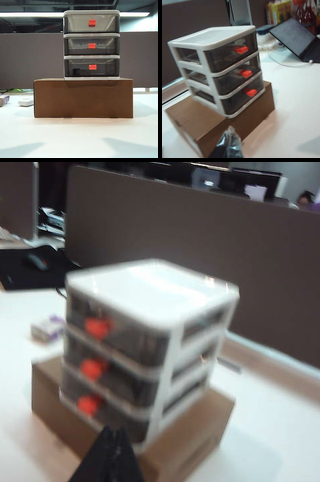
What's the distance from my viewpoint to the drawer at (147,348)?
[A] 26 centimetres [B] 52 centimetres
-> [A]
How far should you strafe to line up with the drawer at (147,348) (cm)?
-> Right 1 centimetre.
